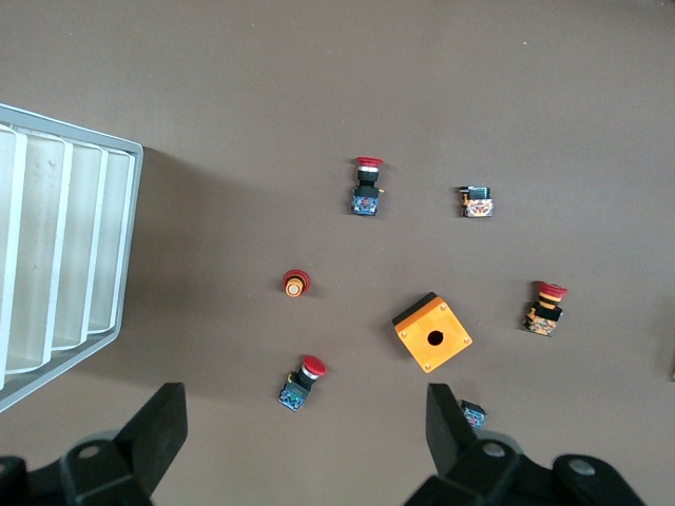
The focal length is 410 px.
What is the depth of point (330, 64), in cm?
56.5
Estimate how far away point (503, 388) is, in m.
0.637
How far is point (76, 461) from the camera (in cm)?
10.2
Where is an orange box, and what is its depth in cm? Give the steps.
Location: (427, 327)
Opposite edges: (413, 306), (449, 357)
Size in the image = sqrt((449 - 413)**2 + (357 - 306)**2) = 62 px
True size ~ 8.8 cm
Distance = focal length * true size / size in the image = 410 * 8.8 / 62 = 58.2 cm
